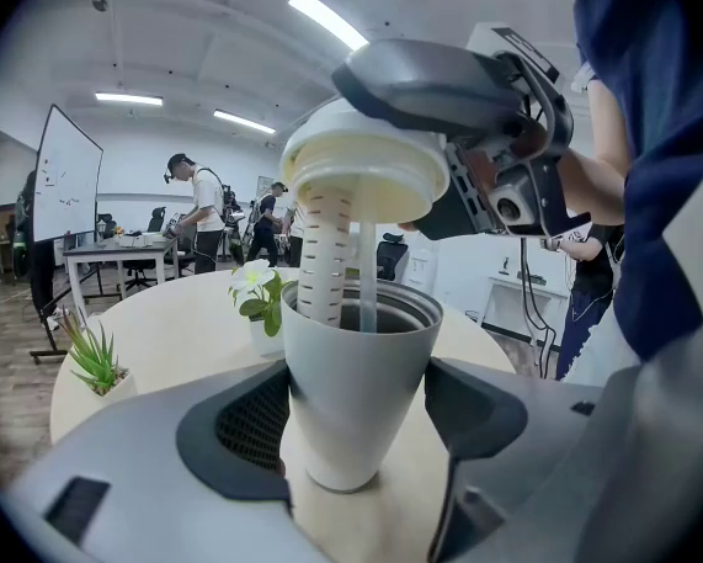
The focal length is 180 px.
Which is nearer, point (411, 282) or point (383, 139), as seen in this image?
point (383, 139)

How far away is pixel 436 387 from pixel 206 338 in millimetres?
381

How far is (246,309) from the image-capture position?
0.775ft

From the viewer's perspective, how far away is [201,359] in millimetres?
239

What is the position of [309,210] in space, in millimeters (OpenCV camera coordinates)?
(-16, -28, 68)

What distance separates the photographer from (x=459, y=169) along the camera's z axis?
0.11m

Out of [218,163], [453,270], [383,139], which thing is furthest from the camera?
[218,163]

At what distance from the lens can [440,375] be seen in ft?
0.23

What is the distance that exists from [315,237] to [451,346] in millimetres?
390

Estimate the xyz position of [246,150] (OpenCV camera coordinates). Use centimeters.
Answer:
(-251.0, -306.2, 349.7)

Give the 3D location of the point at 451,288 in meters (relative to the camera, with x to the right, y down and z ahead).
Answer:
(1.337, 0.108, 2.306)

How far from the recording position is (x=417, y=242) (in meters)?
2.53

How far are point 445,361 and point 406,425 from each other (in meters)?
0.18

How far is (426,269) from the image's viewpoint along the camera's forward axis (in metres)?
2.44

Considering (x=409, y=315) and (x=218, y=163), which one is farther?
(x=218, y=163)

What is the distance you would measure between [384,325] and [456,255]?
254.8cm

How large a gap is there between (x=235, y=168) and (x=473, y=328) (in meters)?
5.05

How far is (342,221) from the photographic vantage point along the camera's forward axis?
6.8cm

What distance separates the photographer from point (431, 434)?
17.5 centimetres

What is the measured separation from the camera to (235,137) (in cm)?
318.4

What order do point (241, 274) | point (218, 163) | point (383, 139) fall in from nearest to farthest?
1. point (383, 139)
2. point (241, 274)
3. point (218, 163)

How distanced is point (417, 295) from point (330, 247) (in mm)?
52

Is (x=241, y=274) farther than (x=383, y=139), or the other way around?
(x=241, y=274)
